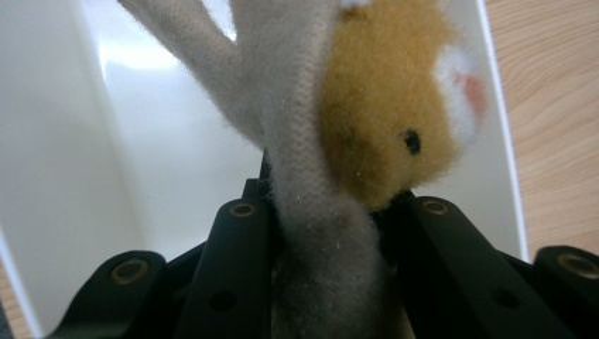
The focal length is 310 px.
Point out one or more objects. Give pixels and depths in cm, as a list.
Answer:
- plush toy (368,113): 6.4 cm

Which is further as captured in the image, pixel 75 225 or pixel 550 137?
pixel 550 137

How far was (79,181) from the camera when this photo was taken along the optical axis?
0.612 ft

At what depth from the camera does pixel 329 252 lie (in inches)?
2.92

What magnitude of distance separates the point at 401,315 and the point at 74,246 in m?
0.189

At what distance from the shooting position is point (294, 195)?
0.074 meters

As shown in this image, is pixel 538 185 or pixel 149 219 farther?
pixel 538 185

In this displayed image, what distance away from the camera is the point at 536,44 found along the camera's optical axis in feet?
0.810

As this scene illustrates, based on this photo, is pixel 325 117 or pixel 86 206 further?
pixel 86 206

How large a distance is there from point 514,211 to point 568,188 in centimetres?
5.4

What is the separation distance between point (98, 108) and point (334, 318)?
0.652ft

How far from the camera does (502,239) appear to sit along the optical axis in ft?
0.814

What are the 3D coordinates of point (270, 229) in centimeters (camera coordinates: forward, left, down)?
(7.4, 0.7, 1.4)

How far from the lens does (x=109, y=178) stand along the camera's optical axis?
0.648ft

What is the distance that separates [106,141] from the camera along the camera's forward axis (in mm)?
197

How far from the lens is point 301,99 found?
6.9 centimetres

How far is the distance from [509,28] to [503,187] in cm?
12.7

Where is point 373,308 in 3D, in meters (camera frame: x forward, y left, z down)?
(0.076, -0.018, 0.034)
